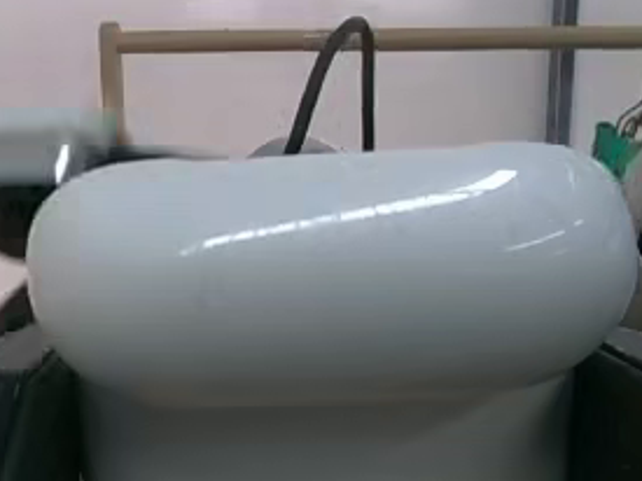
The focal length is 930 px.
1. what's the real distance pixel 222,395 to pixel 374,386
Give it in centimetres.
approx. 1.3 centimetres
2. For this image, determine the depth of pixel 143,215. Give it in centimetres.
approx. 7.7 centimetres
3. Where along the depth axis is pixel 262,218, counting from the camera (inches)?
approx. 3.0 inches
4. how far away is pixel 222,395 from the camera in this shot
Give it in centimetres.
approx. 7.8 centimetres
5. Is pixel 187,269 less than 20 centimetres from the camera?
yes
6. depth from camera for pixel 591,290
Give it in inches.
approx. 3.1 inches
